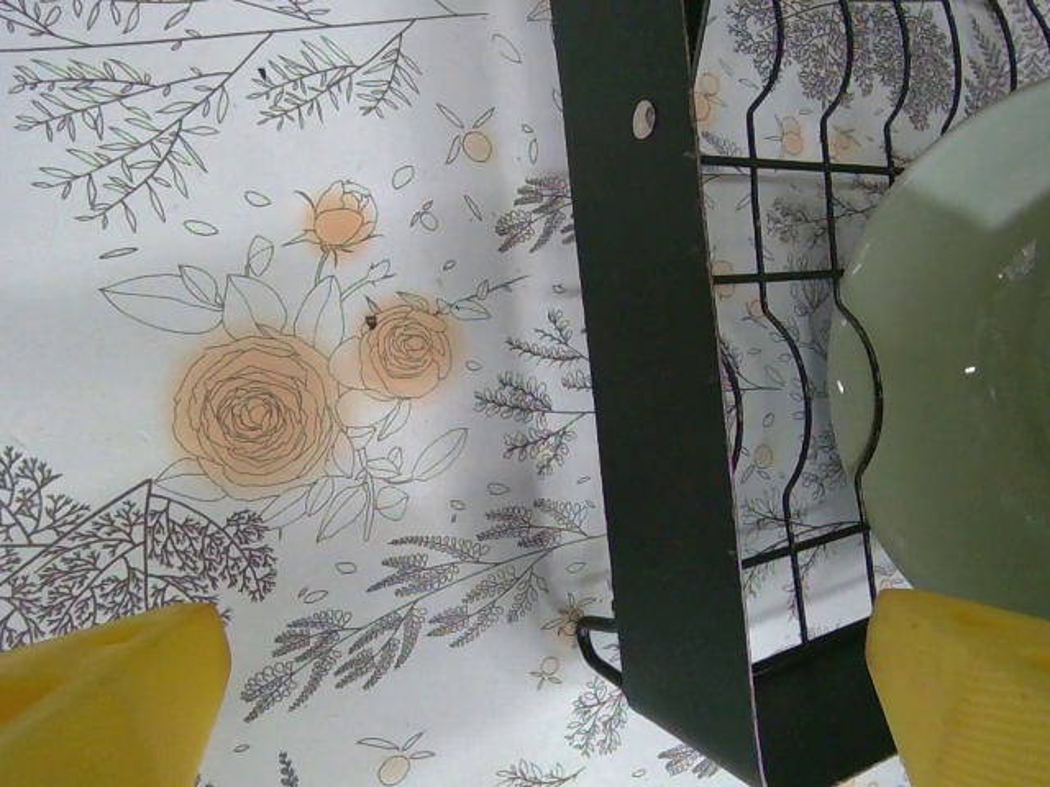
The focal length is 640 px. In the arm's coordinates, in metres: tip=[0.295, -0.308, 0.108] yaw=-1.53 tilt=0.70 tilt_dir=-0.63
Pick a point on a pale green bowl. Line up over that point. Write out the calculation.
Pale green bowl: pixel (945, 286)
Where the gripper would land: (386, 543)
Offset right in the picture: about 0.179 m
Offset up in the picture: about 0.078 m
Picture right, in the arm's axes = (cos(yaw), sin(yaw)) = (cos(-1.53), sin(-1.53)) = (0.041, -0.999)
Picture up, in the arm's axes = (-sin(yaw), cos(yaw)) = (0.999, 0.041)
Move = offset right * picture right + offset up * picture up = 0.179 * (0.041, -0.999) + 0.078 * (0.999, 0.041) = (0.085, -0.176) m
Target = tip + move = (0.295, -0.308) + (0.085, -0.176) = (0.380, -0.484) m
Distance to move = sqrt(0.085^2 + (-0.176)^2) = 0.195 m
Already lined up (within 0.02 m)? 0.195 >= 0.02, so no
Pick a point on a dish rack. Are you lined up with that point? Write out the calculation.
Dish rack: pixel (793, 717)
Where the gripper would land: (386, 543)
Offset right in the picture: about 0.095 m
Offset up in the picture: about -0.047 m
Picture right, in the arm's axes = (cos(yaw), sin(yaw)) = (cos(-1.53), sin(-1.53)) = (0.041, -0.999)
Picture up, in the arm's axes = (-sin(yaw), cos(yaw)) = (0.999, 0.041)
Move = offset right * picture right + offset up * picture up = 0.095 * (0.041, -0.999) + (-0.047) * (0.999, 0.041) = (-0.043, -0.097) m
Target = tip + move = (0.295, -0.308) + (-0.043, -0.097) = (0.252, -0.405) m
Distance to move = sqrt((-0.043)^2 + (-0.097)^2) = 0.106 m
Lined up (within 0.02 m)? 0.106 >= 0.02, so no
